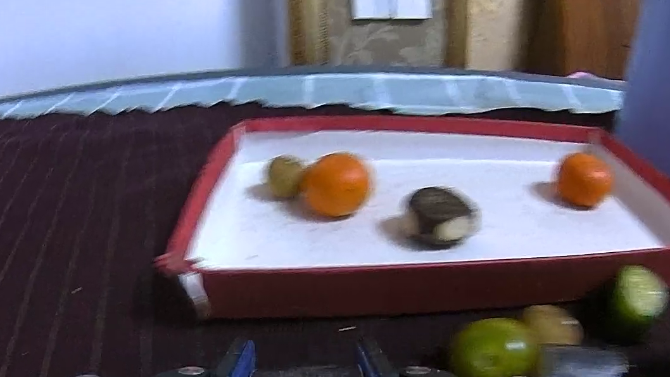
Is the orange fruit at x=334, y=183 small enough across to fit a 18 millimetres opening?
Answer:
No.
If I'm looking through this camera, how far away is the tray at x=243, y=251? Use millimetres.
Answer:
Estimated at 267 millimetres.
